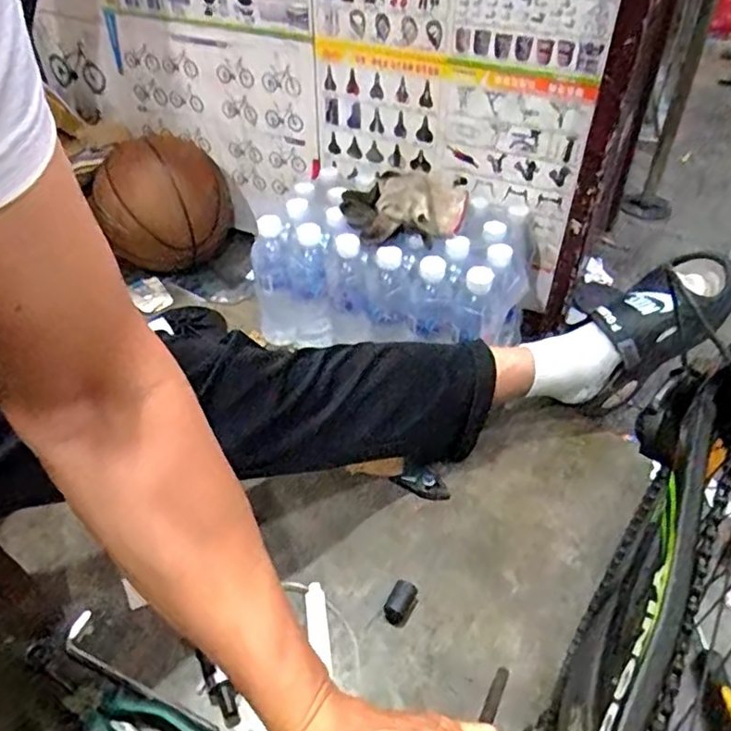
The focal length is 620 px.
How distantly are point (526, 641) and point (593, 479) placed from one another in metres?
0.235

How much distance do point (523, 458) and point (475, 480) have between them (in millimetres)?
79

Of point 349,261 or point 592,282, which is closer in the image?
point 349,261

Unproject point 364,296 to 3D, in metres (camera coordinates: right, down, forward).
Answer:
(-0.002, -0.097, 0.874)

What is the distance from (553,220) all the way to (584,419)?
0.966 ft

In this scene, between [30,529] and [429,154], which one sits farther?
[429,154]

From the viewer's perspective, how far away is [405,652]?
2.175ft

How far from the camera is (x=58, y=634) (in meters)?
0.660

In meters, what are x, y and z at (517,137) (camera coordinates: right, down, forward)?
(0.213, -0.319, 0.871)

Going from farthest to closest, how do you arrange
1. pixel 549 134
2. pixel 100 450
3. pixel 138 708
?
pixel 549 134 > pixel 138 708 > pixel 100 450

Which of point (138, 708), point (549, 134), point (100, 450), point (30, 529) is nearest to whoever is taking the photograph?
point (100, 450)

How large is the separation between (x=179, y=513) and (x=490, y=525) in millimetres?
513

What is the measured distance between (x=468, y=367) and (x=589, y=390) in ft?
0.604

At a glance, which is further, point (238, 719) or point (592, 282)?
point (592, 282)

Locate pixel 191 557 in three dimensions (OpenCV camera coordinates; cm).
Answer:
(-9.9, 10.8, 35.3)

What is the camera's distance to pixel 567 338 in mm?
843

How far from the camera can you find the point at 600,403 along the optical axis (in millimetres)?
885

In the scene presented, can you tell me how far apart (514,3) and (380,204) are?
0.952ft

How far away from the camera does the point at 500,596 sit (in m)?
0.718

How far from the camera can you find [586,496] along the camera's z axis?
2.617ft

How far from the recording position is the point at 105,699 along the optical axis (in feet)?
1.985

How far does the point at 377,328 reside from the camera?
0.880 m

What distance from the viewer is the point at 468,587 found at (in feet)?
2.388
